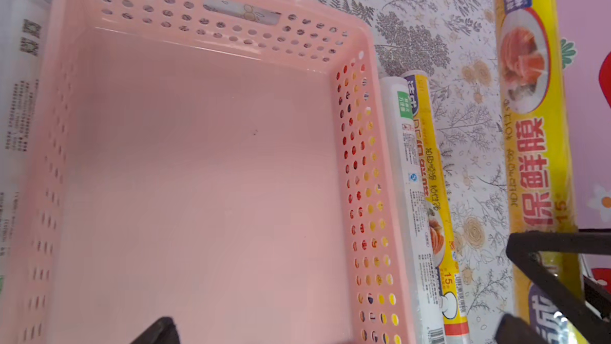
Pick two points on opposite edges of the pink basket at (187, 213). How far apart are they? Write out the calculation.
True size ≈ 24.8 cm
Edge pixels: (26, 183), (391, 183)
Size in the image = 391 - 26 = 365 px
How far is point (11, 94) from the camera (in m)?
0.219
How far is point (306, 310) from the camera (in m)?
0.312
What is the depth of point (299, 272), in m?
0.320
